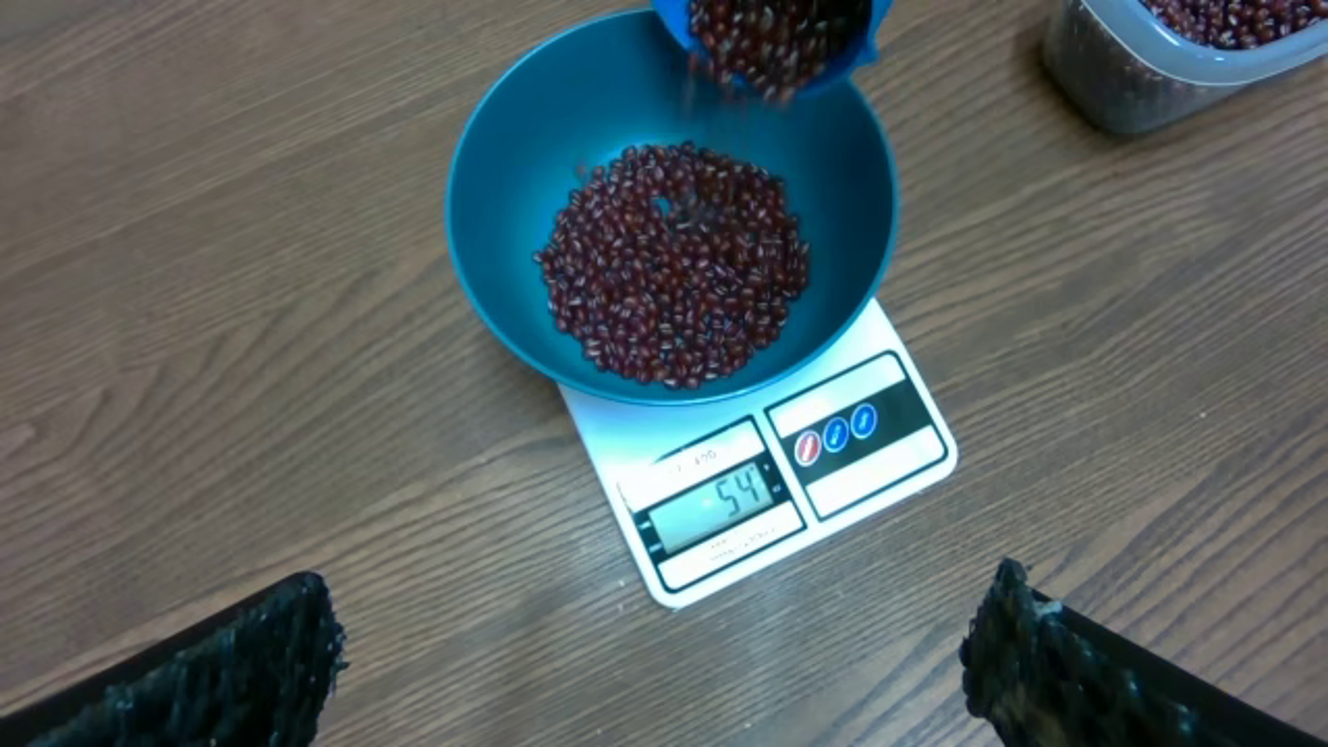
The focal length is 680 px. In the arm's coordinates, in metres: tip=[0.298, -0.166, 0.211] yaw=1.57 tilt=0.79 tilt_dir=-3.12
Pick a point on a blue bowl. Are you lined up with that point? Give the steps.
Blue bowl: pixel (596, 94)
Spot straight below the gripper: (674, 608)
Gap right in the picture ≈ -0.034 m
Gap up in the picture ≈ 0.215 m
Picture right, in the arm's axes = (cos(yaw), sin(yaw)) = (cos(1.57), sin(1.57)) = (0.001, 1.000)
Picture up, in the arm's axes = (-sin(yaw), cos(yaw)) = (-1.000, 0.001)
Move = gap right × picture right + gap up × picture up = -0.034 × (0.001, 1.000) + 0.215 × (-1.000, 0.001) = (-0.215, -0.034) m
Target = tip + move = (0.298, -0.166) + (-0.215, -0.034) = (0.083, -0.200) m
Length of the move = √((-0.215)² + (-0.034)²) = 0.218 m
Lined up (within 0.02 m)? 0.218 ≥ 0.02, so no
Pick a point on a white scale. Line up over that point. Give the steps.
White scale: pixel (739, 476)
Spot straight below the gripper: (674, 608)
Gap right in the picture ≈ 0.029 m
Gap up in the picture ≈ 0.056 m
Picture right, in the arm's axes = (cos(yaw), sin(yaw)) = (cos(1.57), sin(1.57)) = (0.001, 1.000)
Picture up, in the arm's axes = (-sin(yaw), cos(yaw)) = (-1.000, 0.001)
Move = gap right × picture right + gap up × picture up = 0.029 × (0.001, 1.000) + 0.056 × (-1.000, 0.001) = (-0.056, 0.029) m
Target = tip + move = (0.298, -0.166) + (-0.056, 0.029) = (0.242, -0.137) m
Length of the move = √((-0.056)² + 0.029²) = 0.063 m
Lined up to begin with (within 0.02 m)? 0.063 ≥ 0.02, so no
